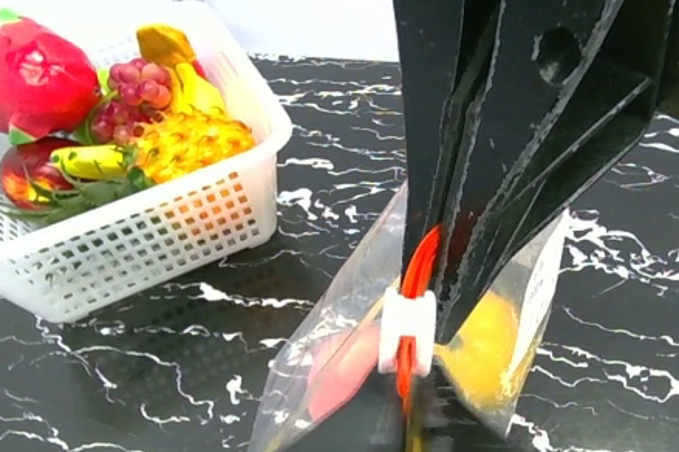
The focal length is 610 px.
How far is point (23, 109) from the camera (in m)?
0.489
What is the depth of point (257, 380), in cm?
41.7
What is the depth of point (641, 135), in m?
0.151
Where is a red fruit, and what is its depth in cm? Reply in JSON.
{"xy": [25, 166], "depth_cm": 50.4}
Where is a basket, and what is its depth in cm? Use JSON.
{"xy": [64, 270], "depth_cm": 42.4}
